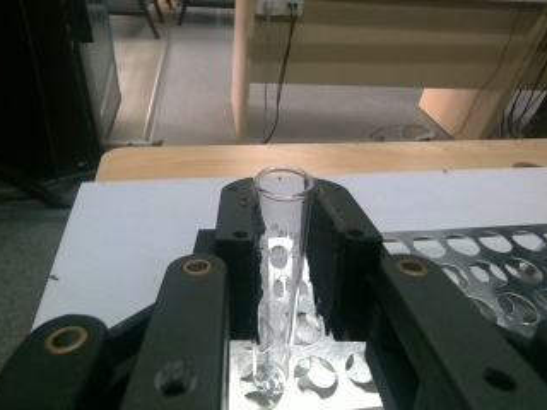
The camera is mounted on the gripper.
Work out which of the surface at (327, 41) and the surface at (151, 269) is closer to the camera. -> the surface at (151, 269)
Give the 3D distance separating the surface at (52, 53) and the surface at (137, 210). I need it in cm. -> approx. 109 cm
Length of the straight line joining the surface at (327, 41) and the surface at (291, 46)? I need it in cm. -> approx. 13 cm
